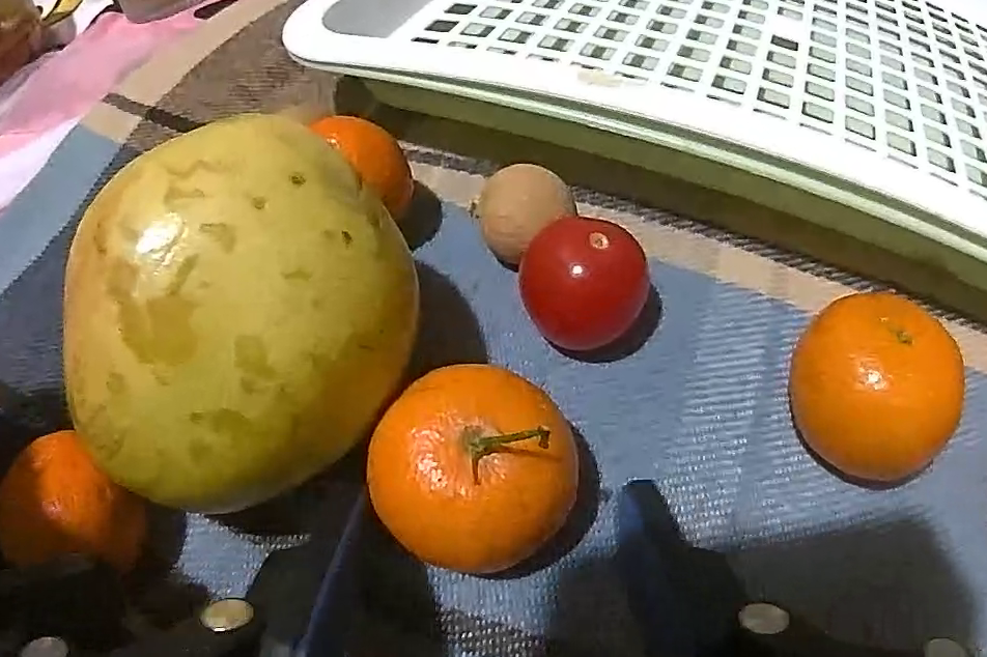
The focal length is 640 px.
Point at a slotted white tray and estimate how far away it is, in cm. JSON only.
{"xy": [807, 48], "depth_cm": 20.9}
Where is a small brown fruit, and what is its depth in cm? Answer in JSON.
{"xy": [519, 198], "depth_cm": 15.3}
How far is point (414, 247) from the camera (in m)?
0.17
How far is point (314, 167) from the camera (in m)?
0.10
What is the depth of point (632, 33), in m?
0.21
